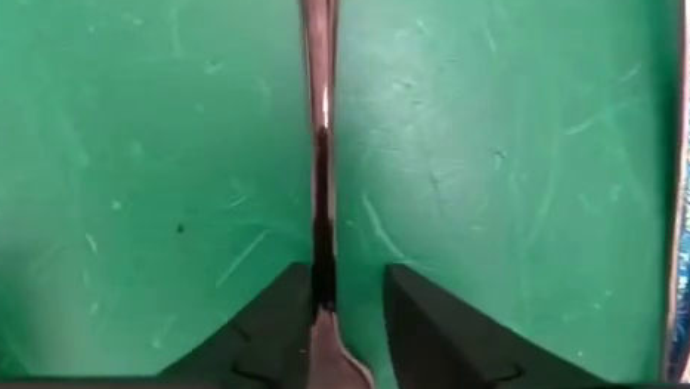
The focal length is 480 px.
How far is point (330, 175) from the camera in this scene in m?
0.106

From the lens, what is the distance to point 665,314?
11.1 cm

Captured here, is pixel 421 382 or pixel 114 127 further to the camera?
pixel 114 127

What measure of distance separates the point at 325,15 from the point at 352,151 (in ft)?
0.098

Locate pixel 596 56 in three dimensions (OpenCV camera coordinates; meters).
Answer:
(0.054, -0.030, 0.109)

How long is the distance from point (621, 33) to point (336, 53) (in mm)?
61

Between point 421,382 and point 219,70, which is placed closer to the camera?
point 421,382

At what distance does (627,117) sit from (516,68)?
2.6 centimetres

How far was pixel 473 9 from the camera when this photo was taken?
10.9 centimetres

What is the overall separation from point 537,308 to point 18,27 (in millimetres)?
132

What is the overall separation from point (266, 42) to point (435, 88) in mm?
39

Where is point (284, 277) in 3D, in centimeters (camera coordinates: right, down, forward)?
(-1.2, 1.6, 9.4)

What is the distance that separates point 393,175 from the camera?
0.109 metres

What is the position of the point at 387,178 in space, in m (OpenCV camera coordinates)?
(0.009, -0.004, 0.109)

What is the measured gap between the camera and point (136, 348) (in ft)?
0.347

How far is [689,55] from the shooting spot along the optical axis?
10.2cm

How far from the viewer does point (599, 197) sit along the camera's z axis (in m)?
0.111

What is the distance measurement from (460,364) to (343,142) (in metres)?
0.056

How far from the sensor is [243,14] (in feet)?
0.340

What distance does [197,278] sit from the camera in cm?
10.6
